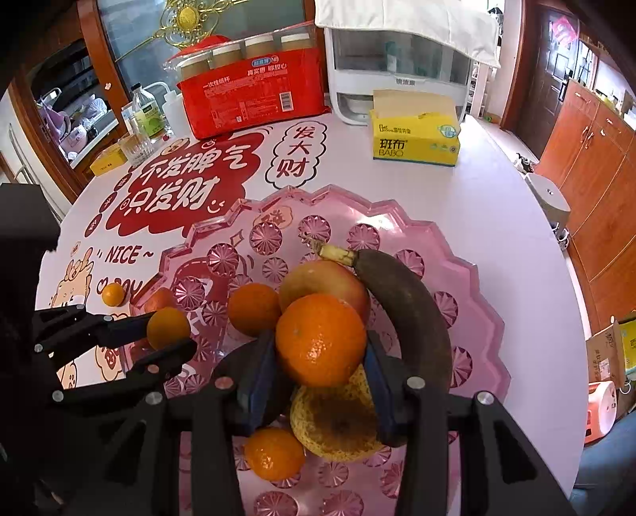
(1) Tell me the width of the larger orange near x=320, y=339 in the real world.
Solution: To fit around the larger orange near x=320, y=339, the fingers should spread 1.6 inches.
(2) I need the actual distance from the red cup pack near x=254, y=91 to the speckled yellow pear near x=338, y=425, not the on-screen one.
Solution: The segment joining the red cup pack near x=254, y=91 and the speckled yellow pear near x=338, y=425 has a length of 19.8 inches.
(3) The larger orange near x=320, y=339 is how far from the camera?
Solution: The z-distance from the camera to the larger orange near x=320, y=339 is 3.8 inches.
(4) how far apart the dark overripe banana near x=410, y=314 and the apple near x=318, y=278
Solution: A string stretched from the dark overripe banana near x=410, y=314 to the apple near x=318, y=278 would measure 2.4 inches.
